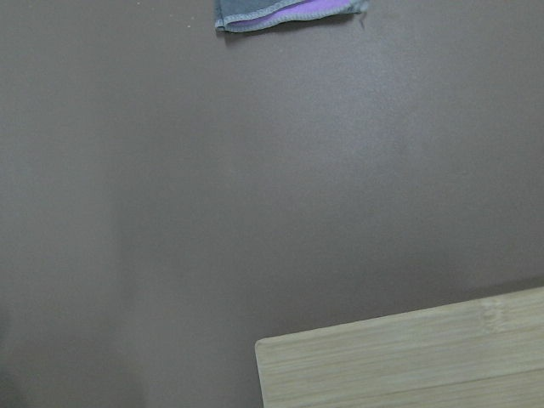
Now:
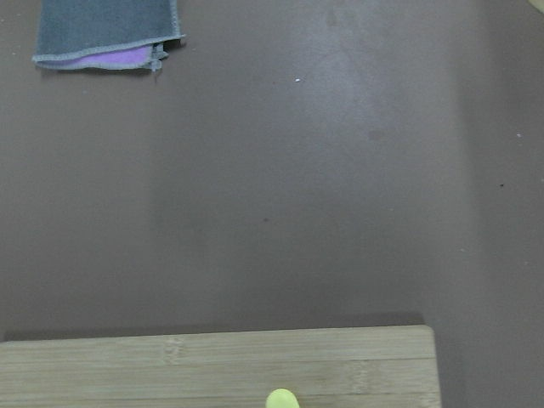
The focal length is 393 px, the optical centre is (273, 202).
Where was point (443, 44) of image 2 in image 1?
out of view
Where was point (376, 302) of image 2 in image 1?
out of view
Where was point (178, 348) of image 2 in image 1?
[500, 310]
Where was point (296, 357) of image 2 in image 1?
out of view
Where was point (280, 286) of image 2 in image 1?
out of view
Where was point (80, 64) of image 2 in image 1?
[273, 20]
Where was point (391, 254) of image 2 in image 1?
out of view
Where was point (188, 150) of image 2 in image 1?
[424, 89]
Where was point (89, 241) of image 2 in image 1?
[331, 209]
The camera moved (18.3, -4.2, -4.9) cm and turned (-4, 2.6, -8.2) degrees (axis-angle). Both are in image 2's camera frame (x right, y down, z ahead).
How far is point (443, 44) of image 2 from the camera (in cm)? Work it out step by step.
In image 1: out of view, so can't triangulate
Depth by eye ~ 33.4 cm
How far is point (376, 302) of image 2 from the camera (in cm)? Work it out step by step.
In image 1: out of view, so can't triangulate
Depth by eye ~ 30.0 cm
